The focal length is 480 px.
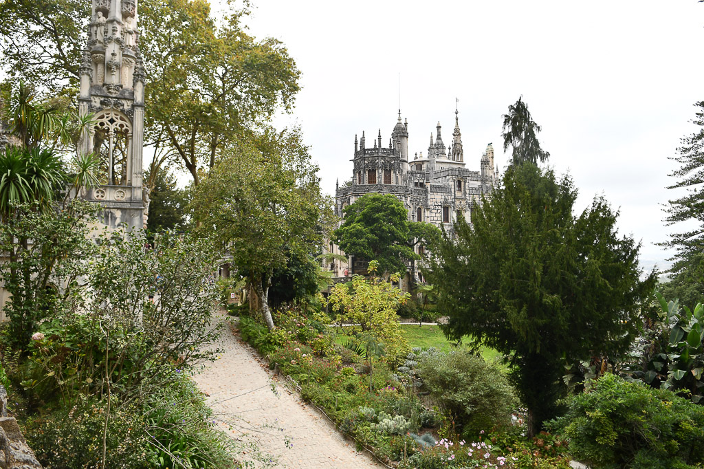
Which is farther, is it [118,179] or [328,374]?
[118,179]

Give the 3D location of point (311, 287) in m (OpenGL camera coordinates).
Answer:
(-1.77, -2.30, -20.55)

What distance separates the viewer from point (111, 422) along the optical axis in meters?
6.31

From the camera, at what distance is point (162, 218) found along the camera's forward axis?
101ft

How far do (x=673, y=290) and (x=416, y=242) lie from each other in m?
22.6

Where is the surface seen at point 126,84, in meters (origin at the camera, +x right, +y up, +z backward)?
(-6.48, 4.29, -13.62)

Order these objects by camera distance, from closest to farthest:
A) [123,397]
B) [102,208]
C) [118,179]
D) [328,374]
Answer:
[123,397], [102,208], [328,374], [118,179]

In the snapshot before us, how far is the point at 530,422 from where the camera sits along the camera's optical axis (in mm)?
11141

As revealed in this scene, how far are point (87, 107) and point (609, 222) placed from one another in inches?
549

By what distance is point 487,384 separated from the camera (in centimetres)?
1127

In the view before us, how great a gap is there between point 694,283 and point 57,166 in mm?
22643

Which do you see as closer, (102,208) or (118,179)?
(102,208)

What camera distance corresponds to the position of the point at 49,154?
961 cm

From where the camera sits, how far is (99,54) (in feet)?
43.9

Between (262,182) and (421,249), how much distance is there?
1249 inches

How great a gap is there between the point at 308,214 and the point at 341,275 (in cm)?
3055

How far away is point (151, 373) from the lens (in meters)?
7.44

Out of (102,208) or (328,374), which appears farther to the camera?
(328,374)

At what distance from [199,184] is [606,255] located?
1350 cm

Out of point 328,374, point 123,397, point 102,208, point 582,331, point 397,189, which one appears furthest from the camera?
point 397,189

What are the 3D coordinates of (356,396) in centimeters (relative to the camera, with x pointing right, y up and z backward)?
(11, -410, -1202)

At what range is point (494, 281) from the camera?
1133cm

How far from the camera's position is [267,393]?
12320mm
